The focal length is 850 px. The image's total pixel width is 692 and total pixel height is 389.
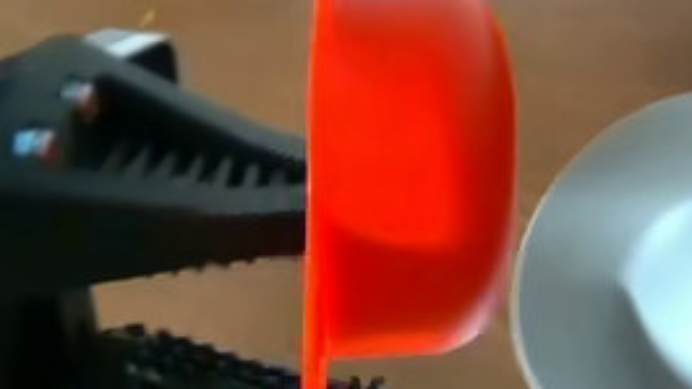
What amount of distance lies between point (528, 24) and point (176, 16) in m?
0.527

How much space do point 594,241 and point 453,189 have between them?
0.232m

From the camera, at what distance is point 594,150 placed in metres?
0.300

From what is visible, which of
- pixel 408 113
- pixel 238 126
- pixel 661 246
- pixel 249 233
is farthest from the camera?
pixel 661 246

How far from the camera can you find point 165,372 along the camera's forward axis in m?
0.188

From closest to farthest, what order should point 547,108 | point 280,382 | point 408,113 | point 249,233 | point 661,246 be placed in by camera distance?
point 408,113 < point 249,233 < point 280,382 < point 661,246 < point 547,108

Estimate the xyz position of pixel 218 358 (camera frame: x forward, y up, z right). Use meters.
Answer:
(0.191, -0.037, -0.029)

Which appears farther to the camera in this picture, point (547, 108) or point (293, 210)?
point (547, 108)

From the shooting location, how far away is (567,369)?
0.295 metres

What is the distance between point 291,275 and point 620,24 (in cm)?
25.9

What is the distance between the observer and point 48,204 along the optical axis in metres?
0.116

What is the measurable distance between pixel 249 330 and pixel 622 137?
1.123 ft

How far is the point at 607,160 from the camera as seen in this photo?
0.987 ft

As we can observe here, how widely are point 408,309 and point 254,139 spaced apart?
0.188ft

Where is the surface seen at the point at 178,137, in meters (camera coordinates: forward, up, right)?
(0.149, 0.010, -0.030)

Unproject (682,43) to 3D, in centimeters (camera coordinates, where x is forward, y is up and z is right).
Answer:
(39.7, 7.0, 15.5)

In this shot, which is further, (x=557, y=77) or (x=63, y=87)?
(x=557, y=77)

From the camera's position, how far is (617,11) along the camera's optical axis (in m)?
0.435

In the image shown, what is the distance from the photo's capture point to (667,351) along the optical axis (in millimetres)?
302

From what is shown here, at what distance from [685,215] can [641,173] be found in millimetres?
23

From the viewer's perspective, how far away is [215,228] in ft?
0.409

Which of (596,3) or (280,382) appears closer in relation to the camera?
(280,382)

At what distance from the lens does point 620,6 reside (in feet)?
1.423
